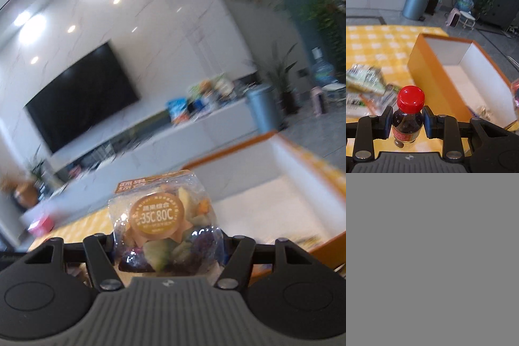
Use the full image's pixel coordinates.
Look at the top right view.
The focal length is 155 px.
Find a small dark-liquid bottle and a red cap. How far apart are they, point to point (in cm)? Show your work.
Small dark-liquid bottle: pixel (408, 117), depth ≈ 11.7 cm
Red cap: pixel (411, 99), depth ≈ 11.6 cm
Offset across the image ≈ 1.4 cm
Depth offset = 11.7 − 11.6 = 0.1 cm
Total distance = √(offset across the image² + depth offset²) = √(1.4² + 0.1²) = 1.4 cm
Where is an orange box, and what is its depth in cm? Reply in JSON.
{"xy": [430, 79], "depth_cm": 33.4}
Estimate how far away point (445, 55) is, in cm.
48.3
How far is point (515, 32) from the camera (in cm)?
359.3
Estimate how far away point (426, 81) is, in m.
0.351
